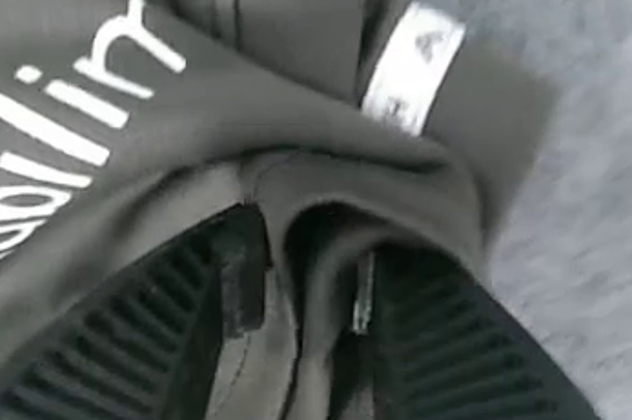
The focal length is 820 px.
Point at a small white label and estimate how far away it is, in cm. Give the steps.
Location: (425, 40)
Opposite edges: (387, 124), (438, 11)
Apparent size = √((438 - 387)² + (124 - 11)²) = 124 px
Actual size ≈ 2.1 cm
Depth = focal length · actual size / apparent size = 820 · 2.1 / 124 = 13.9 cm
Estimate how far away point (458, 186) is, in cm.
13.5
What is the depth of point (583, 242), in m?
0.164
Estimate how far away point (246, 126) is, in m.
0.130
